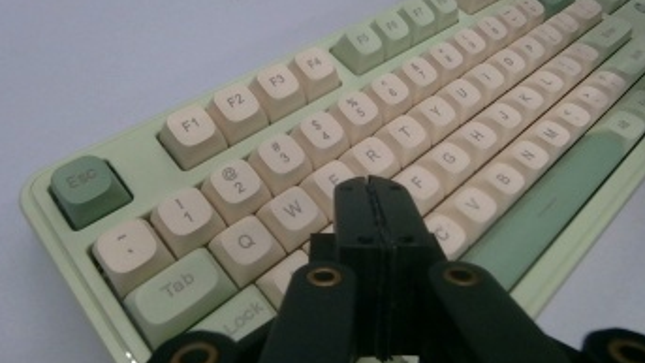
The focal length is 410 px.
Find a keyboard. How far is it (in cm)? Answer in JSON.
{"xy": [493, 96], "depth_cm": 18.4}
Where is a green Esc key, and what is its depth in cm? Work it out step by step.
Location: (89, 190)
Opposite edges: (72, 160), (102, 214)
Apparent size = √((102 − 72)² + (214 − 160)²) = 62 px
Physical size ≈ 1.9 cm
Distance = focal length × physical size / apparent size = 410 × 1.9 / 62 = 12.6 cm
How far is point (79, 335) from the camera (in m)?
0.136
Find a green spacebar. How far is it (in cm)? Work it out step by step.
Location: (510, 247)
Opposite edges: (531, 188), (567, 224)
Apparent size = √((567 − 531)² + (224 − 188)²) = 51 px
Physical size ≈ 1.8 cm
Distance = focal length × physical size / apparent size = 410 × 1.8 / 51 = 14.5 cm
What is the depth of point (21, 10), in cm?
22.6
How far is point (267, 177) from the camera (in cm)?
14.1
